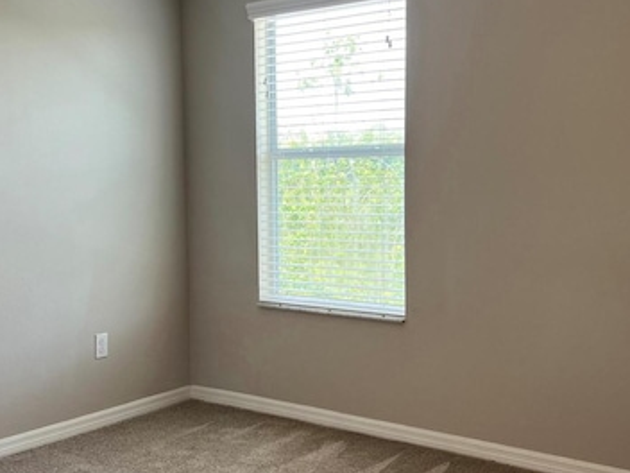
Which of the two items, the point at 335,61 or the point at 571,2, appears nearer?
the point at 571,2

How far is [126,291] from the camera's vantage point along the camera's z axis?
166 inches

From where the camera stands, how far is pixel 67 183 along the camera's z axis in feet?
12.9

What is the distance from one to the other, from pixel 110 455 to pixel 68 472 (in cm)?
23

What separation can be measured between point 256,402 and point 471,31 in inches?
80.7

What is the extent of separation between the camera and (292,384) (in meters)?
4.15

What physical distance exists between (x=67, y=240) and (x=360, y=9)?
5.57 ft

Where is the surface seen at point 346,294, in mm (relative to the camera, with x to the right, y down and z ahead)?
(143, 269, 3986)

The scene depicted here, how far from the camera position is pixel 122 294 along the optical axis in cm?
420

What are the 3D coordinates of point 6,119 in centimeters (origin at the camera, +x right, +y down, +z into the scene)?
(-134, -51, 366)

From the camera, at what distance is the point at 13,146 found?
3.69 meters

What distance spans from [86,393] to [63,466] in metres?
0.56

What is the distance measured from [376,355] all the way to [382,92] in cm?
116

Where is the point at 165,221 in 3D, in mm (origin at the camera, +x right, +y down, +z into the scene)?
(-773, -79, 4402)

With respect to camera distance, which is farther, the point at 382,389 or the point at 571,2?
the point at 382,389

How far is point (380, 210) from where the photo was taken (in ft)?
12.5

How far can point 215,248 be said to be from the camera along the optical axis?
4403 millimetres

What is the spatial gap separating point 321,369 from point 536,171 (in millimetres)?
1388

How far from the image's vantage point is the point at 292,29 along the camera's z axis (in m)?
4.06

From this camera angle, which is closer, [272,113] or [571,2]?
[571,2]

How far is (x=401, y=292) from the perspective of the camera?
3.79 metres
